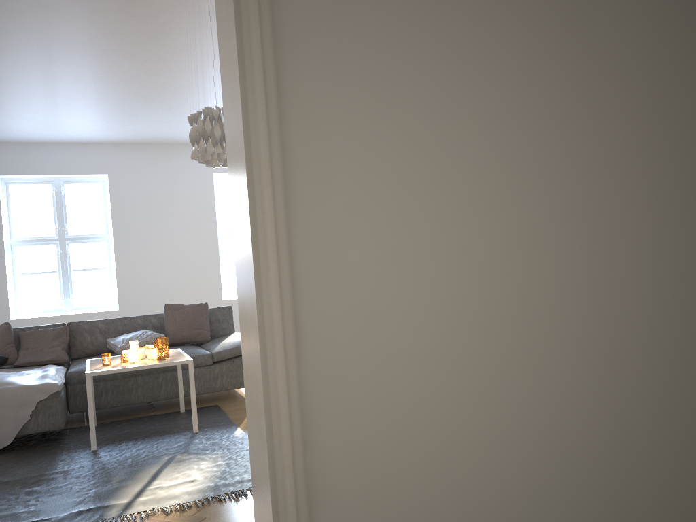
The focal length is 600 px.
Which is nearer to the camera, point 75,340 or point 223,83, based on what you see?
point 223,83

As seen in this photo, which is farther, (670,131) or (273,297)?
(670,131)

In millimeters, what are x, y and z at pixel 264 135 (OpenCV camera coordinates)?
(-140, -227, 1014)

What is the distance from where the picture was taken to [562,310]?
1.27m

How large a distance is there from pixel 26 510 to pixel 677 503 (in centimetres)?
284

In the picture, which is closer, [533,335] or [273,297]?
[273,297]

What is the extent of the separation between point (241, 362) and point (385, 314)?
4.12 metres

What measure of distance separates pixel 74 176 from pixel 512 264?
7430mm

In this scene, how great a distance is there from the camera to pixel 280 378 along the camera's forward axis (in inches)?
40.2

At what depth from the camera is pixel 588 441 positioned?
1.29 m

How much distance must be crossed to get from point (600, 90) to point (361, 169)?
2.01 feet

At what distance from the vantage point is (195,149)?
11.6 ft

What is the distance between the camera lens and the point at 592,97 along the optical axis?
1310 mm

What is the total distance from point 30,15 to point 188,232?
4.28 m

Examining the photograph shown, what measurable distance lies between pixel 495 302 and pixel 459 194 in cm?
23

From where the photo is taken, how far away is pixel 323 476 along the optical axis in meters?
1.06

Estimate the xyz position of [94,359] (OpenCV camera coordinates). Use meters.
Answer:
(-1.88, 0.66, 4.46)

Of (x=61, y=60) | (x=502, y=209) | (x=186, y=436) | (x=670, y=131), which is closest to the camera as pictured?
(x=502, y=209)

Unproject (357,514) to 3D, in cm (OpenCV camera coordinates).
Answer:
(2, 44, 108)

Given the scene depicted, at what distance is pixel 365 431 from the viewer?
109 cm

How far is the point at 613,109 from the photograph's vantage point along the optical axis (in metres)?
1.33

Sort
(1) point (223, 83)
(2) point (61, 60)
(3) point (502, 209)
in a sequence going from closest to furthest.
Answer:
(1) point (223, 83)
(3) point (502, 209)
(2) point (61, 60)

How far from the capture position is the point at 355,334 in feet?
3.57
